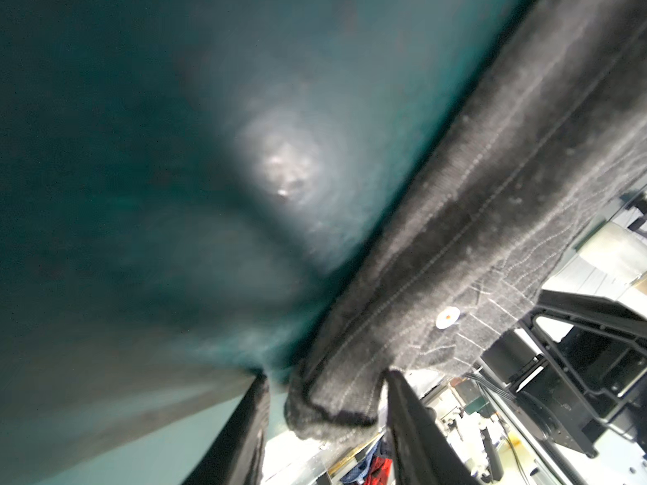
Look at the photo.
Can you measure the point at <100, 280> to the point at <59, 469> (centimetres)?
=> 6.1 centimetres
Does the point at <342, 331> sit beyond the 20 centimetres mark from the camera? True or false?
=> false
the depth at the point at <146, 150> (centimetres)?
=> 3.3 centimetres
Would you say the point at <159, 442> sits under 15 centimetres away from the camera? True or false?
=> true
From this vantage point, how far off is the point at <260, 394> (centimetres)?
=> 8.7 centimetres
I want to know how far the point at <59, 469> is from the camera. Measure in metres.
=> 0.069 metres
